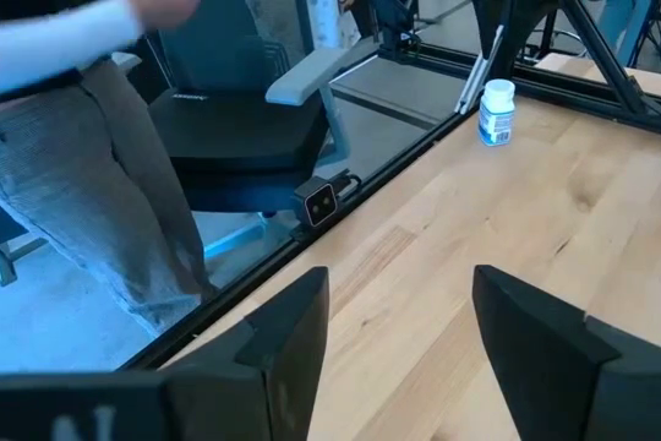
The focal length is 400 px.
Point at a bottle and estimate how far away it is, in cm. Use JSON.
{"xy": [496, 115], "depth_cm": 55.6}
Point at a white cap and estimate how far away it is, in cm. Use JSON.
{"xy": [498, 90], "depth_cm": 54.5}
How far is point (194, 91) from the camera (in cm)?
130.6
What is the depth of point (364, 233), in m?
0.484
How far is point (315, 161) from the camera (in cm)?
108.7
